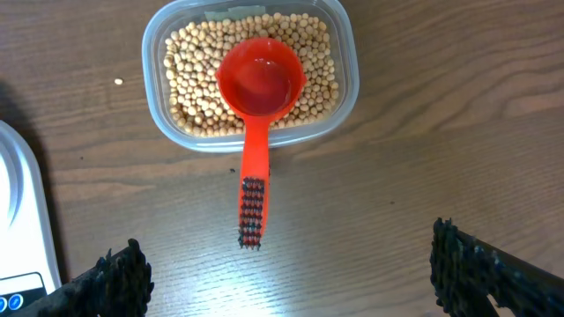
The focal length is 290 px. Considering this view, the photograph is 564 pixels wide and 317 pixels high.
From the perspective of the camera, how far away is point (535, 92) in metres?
0.30

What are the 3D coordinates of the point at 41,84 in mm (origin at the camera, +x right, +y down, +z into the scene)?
(-233, -71, 278)

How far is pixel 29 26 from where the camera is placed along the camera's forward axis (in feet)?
0.91

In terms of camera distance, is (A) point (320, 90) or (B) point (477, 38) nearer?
(A) point (320, 90)

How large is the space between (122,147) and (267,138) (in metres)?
0.16

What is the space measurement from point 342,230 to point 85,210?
25.6 centimetres

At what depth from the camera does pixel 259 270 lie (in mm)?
285

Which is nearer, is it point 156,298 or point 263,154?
point 263,154

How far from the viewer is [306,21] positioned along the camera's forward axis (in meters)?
0.24

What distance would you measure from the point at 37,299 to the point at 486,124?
0.47 m

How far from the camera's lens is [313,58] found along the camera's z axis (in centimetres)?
24.0

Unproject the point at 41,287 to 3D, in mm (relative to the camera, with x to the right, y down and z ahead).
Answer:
(-216, 119, 258)

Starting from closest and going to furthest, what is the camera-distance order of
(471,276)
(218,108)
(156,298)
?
(471,276)
(218,108)
(156,298)

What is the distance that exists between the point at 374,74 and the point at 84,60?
0.954 ft

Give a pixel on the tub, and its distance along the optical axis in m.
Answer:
(349, 88), 0.221 m

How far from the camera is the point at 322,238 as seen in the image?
0.945ft

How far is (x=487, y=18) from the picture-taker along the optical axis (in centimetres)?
29.8

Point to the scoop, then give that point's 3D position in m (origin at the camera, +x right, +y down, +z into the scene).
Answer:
(260, 84), at (-0.015, -0.057, 0.224)

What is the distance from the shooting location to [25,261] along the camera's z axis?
256 mm
